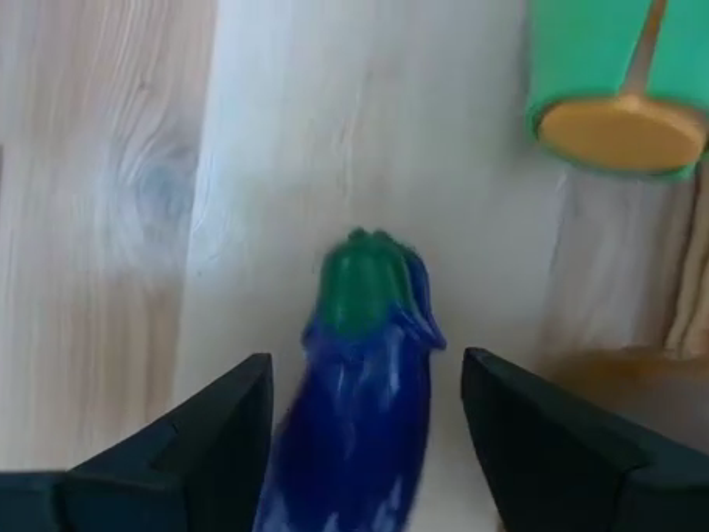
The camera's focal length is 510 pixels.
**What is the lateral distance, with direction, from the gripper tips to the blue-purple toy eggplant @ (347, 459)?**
Left by 0.2 inches

